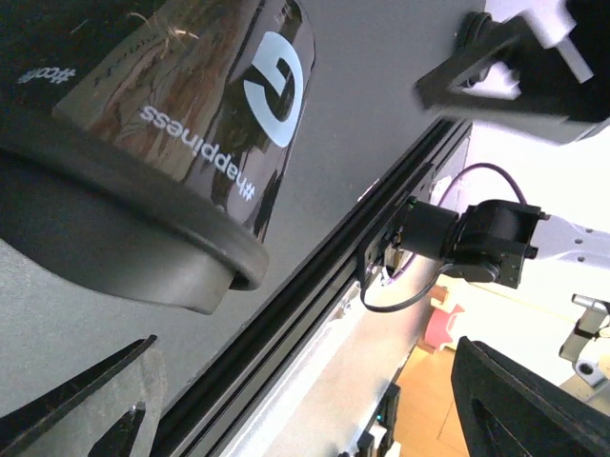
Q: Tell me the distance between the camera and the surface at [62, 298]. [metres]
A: 0.150
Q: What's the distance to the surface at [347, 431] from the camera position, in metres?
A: 0.620
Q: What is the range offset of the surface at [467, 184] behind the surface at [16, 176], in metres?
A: 0.665
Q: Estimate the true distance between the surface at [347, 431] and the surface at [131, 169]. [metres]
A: 0.657
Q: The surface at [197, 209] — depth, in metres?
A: 0.080
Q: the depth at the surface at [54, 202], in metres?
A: 0.070
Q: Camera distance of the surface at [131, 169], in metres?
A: 0.072
